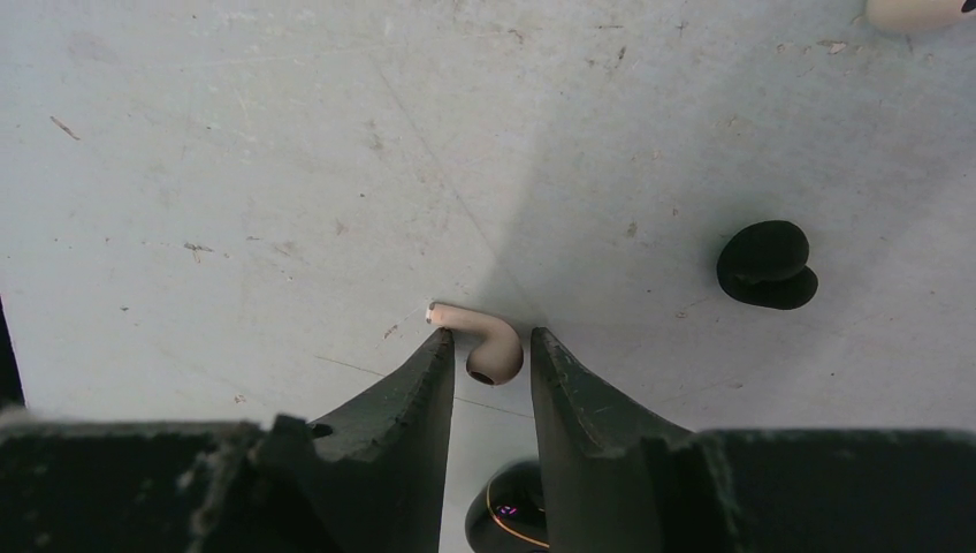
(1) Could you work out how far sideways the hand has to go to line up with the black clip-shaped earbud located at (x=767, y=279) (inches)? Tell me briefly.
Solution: 2.8 in right, roughly.
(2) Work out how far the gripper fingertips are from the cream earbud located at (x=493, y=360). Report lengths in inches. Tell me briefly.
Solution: Approximately 0.3 in.
